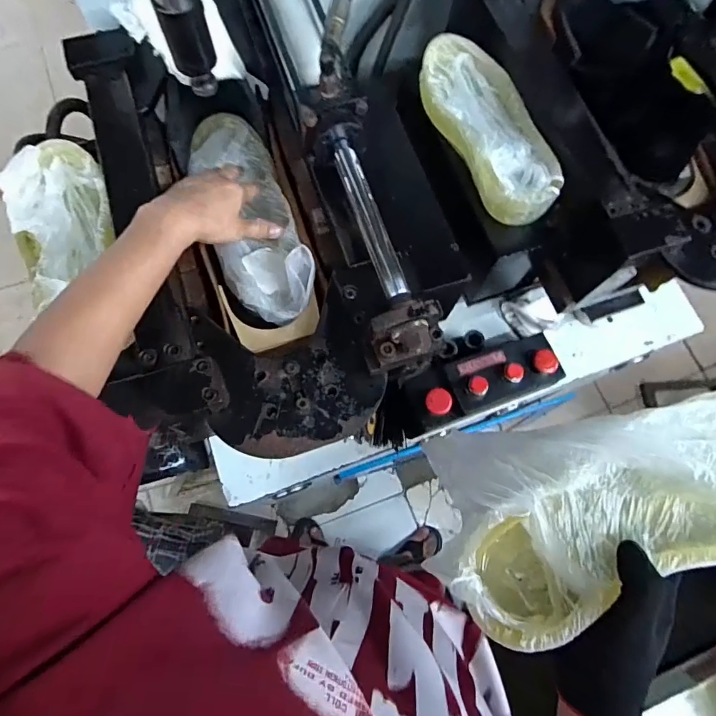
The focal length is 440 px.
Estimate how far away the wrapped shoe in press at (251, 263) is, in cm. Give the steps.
Edges: (205, 118), (291, 322)
Physical size ≈ 28.4 cm
Size in the image = sqrt((291 - 205)^2 + (322 - 118)^2) = 221 px
Distance from the camera = focal length * physical size / size in the image = 440 * 28.4 / 221 = 56.5 cm
